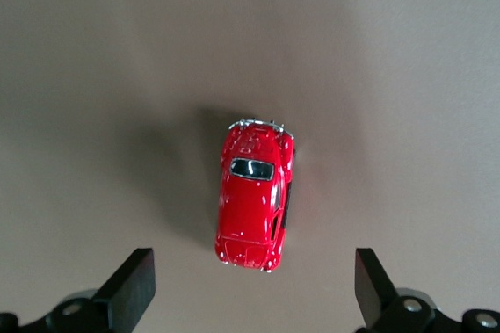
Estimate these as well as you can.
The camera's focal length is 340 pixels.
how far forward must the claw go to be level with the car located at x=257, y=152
approximately 3.9 centimeters
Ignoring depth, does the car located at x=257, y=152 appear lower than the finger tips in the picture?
no
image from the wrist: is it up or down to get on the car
up
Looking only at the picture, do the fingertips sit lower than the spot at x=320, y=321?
no
